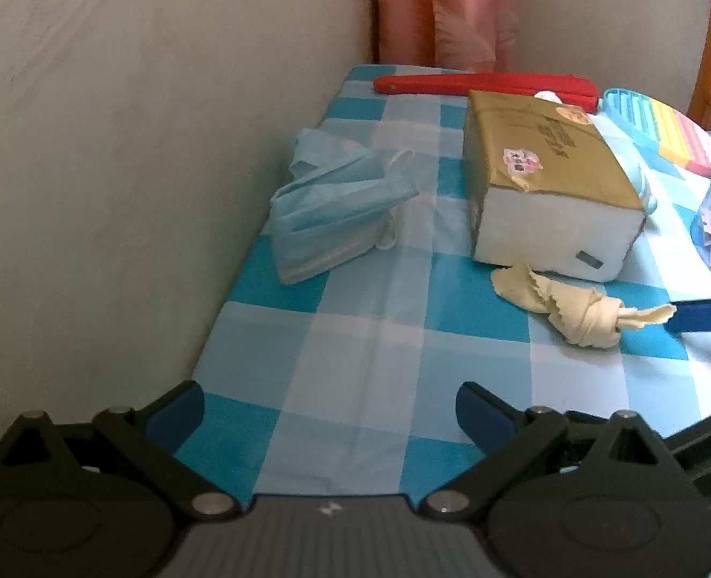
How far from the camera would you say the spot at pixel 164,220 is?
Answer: Approximately 15.5 cm
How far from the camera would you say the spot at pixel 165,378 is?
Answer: Approximately 16.9 cm
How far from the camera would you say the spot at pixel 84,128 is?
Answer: Approximately 9.9 cm
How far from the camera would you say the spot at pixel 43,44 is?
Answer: Approximately 7.1 cm
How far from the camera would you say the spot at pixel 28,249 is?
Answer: Approximately 8.6 cm
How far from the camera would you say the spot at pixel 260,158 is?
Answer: Approximately 24.4 cm
